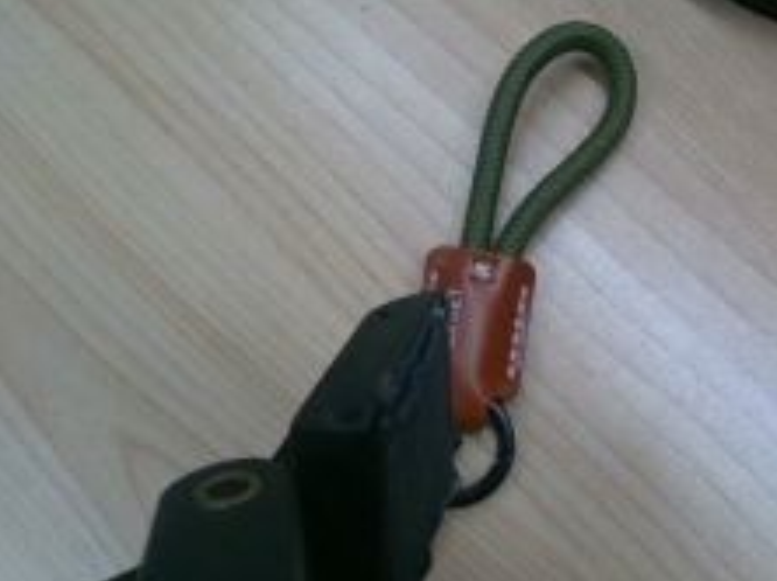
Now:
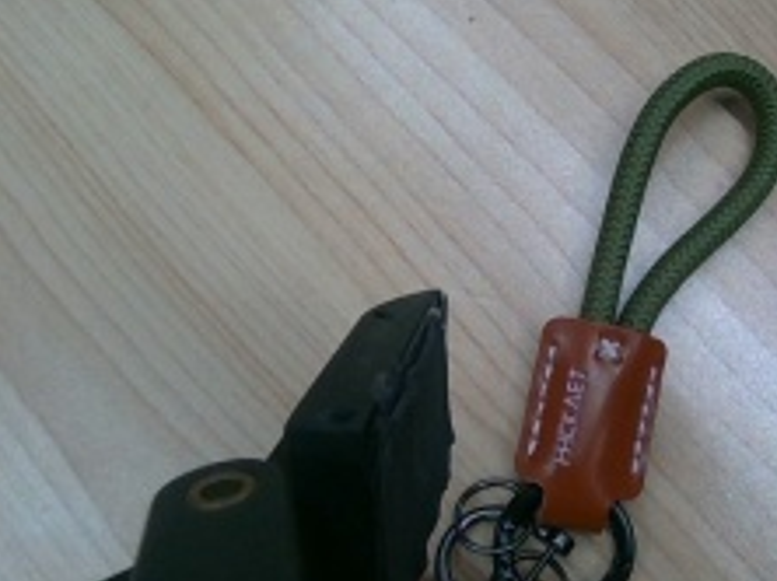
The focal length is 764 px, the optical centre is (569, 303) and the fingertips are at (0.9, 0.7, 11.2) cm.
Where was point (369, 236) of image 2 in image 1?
[279, 194]
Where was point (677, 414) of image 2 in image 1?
[550, 329]
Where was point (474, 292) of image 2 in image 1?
[372, 237]
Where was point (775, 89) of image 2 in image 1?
[620, 50]
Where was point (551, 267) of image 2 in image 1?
[438, 212]
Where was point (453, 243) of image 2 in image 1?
[353, 196]
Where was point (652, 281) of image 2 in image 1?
[520, 214]
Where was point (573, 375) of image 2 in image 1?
[452, 294]
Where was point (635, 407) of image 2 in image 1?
[508, 321]
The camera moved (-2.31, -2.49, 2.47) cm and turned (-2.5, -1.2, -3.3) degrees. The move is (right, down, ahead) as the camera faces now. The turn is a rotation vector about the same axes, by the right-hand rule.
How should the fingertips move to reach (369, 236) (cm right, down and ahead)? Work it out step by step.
Same point in image 1: (279, 194)
Lens distortion: small
Without the rotation = (279, 194) rotated by (2.5, 1.2, 3.3) degrees = (303, 145)
Shift in y = 145 − 236 = -91 px
Pixels from centre = 145 − 303 = -158 px
Depth = (focal length × move down − pixels from centre × move ahead) / shift = (764 × (-2.49) − (-158) × 2.47) / (-91) = (-1902.36 − (-390.26)) / (-91) = -1512.1 / (-91) = 16.6 cm
Right of the camera = (x − centre x) × depth / focal length = (369 − 569) × 16.6 / 764 = -4.3 cm
Down from the camera = (y − centre y) × depth / focal length = (236 − 303) × 16.6 / 764 = -1.5 cm
From the fingertips = (right, down, depth) − fingertips = (-4.3, -1.5, 16.6) − (0.9, 0.7, 11.2) = (-5.2, -2.2, 5.4) cm
Is that point where the fingertips would close? no
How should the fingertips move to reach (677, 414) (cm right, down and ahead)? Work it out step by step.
Same point in image 1: (550, 329)
Lens distortion: small
Without the rotation = (550, 329) rotated by (2.5, 1.2, 3.3) degrees = (565, 295)
Shift in y = 295 − 414 = -119 px
Pixels from centre = 295 − 303 = -8 px
Depth = (focal length × move down − pixels from centre × move ahead) / shift = (764 × (-2.49) − (-8) × 2.47) / (-119) = (-1902.36 − (-19.76)) / (-119) = -1882.6 / (-119) = 15.8 cm
Right of the camera = (x − centre x) × depth / focal length = (677 − 569) × 15.8 / 764 = 2.2 cm
Down from the camera = (y − centre y) × depth / focal length = (414 − 303) × 15.8 / 764 = 2.3 cm
From the fingertips = (right, down, depth) − fingertips = (2.2, 2.3, 15.8) − (0.9, 0.7, 11.2) = (1.3, 1.6, 4.6) cm
Is that point where the fingertips would close? no
